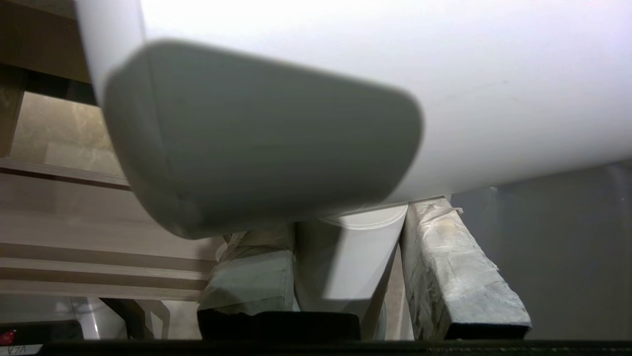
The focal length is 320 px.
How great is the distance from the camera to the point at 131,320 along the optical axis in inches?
30.47

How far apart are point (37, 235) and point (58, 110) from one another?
0.407m

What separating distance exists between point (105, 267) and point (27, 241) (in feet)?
0.564

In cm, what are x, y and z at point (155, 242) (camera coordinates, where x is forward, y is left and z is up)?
(74.0, 37.6, -14.9)

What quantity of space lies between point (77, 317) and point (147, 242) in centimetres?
21.8

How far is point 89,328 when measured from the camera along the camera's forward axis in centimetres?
71.0

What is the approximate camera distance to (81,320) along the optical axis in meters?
0.707

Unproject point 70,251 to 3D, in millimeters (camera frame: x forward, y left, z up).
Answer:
(684, 534, -158)

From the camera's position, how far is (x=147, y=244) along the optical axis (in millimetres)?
734

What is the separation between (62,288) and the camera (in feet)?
1.919

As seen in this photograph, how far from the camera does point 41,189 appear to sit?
0.668 meters

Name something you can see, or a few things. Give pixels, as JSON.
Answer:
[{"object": "hair dryer", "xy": [296, 124]}]

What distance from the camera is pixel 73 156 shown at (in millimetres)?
890

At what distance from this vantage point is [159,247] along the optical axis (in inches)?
29.23
